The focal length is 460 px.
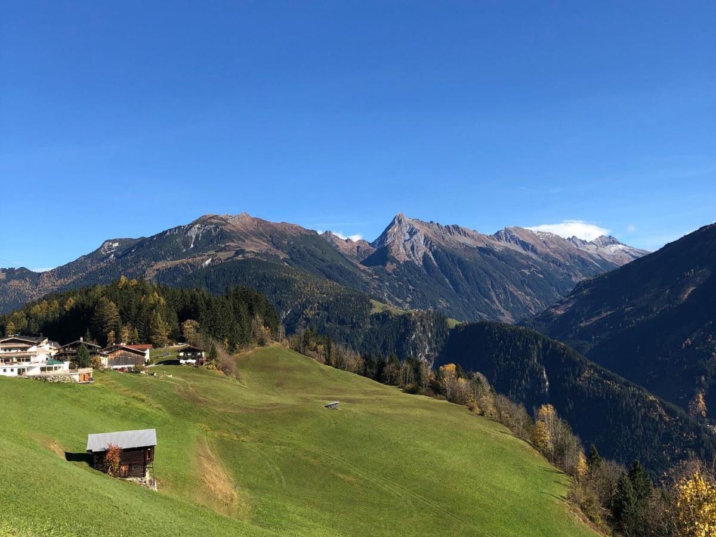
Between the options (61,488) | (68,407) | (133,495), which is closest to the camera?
(61,488)

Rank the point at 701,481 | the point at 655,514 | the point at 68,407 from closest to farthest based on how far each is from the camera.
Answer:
the point at 701,481, the point at 68,407, the point at 655,514

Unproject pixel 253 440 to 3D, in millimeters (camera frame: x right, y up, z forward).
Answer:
(-17669, -28945, 77375)

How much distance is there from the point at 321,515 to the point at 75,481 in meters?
28.6

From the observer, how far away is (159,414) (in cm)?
7356

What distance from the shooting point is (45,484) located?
34.0m

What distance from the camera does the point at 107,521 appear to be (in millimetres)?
31578

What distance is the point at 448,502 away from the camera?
68250 mm

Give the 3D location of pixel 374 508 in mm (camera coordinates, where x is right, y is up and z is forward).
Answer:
(2222, -32439, 62094)

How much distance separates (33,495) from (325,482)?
141ft

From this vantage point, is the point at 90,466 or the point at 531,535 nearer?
the point at 90,466

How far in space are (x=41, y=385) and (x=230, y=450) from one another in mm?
31133

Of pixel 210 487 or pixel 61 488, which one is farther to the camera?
pixel 210 487

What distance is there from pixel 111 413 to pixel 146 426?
6296 mm

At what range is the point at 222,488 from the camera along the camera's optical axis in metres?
54.3

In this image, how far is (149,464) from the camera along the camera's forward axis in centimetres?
5066

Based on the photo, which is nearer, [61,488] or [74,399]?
[61,488]

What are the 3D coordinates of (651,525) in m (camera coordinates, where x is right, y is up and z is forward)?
(49.92, -43.83, 78.06)

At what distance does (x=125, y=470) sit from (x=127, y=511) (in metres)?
15.3

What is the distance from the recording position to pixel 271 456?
72000 millimetres

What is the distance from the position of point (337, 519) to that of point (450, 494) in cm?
2341

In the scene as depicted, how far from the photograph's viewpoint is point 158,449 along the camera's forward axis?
195ft

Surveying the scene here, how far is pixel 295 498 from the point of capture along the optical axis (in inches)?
2322
